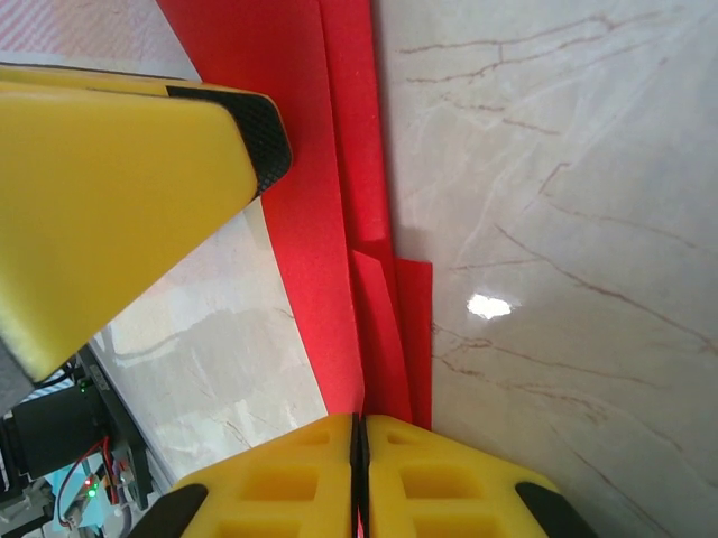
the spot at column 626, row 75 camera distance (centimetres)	5
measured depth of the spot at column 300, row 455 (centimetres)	7
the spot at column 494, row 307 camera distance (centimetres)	7
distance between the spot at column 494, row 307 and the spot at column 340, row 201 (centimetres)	3
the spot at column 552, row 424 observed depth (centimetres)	6
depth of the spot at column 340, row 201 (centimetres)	8
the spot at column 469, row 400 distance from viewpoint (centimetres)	7
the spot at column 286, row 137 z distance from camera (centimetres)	9
